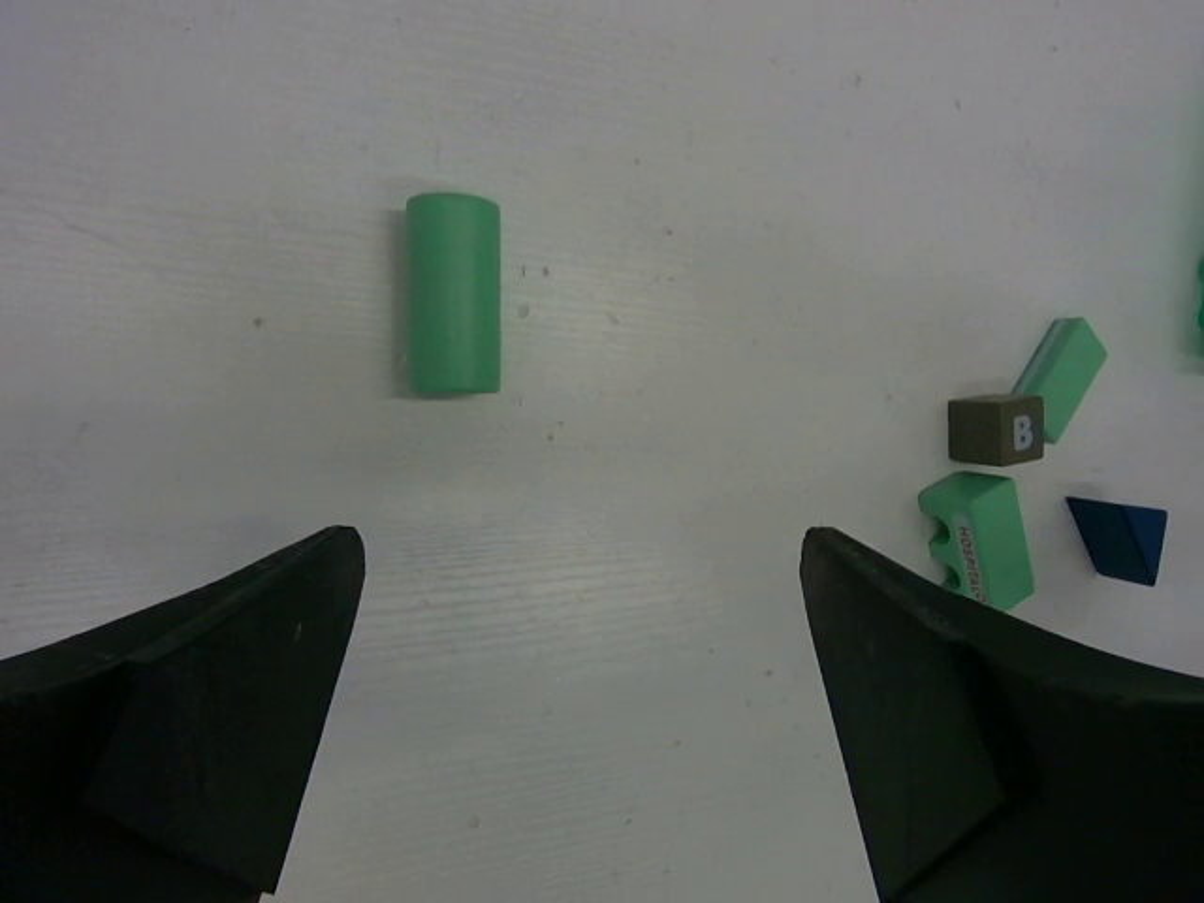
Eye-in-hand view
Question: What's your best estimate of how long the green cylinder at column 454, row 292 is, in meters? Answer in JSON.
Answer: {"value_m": 0.059}

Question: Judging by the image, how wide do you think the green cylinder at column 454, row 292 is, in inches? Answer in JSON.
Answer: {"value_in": 1.1}

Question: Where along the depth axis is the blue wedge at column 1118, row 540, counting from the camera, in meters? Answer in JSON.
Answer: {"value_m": 0.378}

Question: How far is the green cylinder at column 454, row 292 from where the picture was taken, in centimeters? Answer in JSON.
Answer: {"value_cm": 21.8}

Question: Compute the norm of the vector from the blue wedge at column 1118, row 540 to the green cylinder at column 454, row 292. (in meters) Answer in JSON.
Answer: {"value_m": 0.361}

